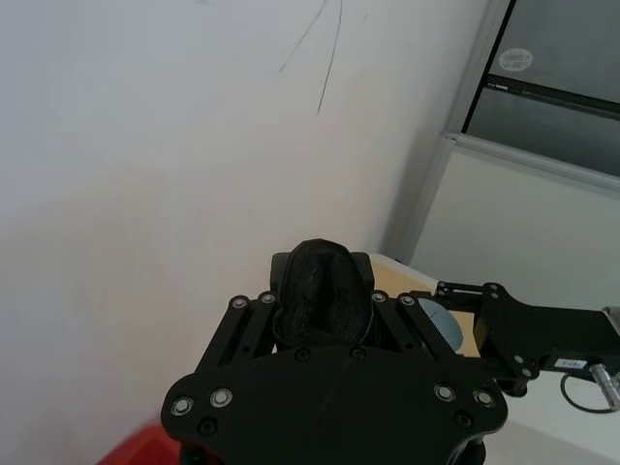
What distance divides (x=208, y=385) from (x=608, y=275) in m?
0.883

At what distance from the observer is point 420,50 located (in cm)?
61.9

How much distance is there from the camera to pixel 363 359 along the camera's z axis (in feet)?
0.363

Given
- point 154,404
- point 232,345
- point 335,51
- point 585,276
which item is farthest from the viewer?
point 585,276

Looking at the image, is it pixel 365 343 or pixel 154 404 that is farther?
pixel 154 404

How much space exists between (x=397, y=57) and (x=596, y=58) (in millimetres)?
737

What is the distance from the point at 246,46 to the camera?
0.260m

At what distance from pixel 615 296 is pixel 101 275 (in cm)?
89.9

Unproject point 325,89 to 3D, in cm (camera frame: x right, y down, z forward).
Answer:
(1.7, -14.6, 38.7)

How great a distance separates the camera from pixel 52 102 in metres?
0.167

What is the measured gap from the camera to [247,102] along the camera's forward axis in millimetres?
286

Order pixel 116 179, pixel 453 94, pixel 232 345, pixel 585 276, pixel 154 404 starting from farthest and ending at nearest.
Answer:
pixel 453 94 → pixel 585 276 → pixel 154 404 → pixel 116 179 → pixel 232 345

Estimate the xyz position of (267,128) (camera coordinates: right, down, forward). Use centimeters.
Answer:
(-3.5, -9.0, 32.5)

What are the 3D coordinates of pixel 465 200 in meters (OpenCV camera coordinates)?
(0.337, -0.072, 0.818)

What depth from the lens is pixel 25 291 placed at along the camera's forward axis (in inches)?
7.39

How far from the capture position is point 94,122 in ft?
0.618

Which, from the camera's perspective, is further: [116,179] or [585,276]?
[585,276]

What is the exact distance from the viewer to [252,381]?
10.6 cm

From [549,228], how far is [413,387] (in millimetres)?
802

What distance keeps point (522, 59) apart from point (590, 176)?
0.482 m

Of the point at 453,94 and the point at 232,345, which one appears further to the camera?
the point at 453,94

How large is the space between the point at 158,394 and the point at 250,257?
14.6cm

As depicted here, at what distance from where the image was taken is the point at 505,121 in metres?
1.071
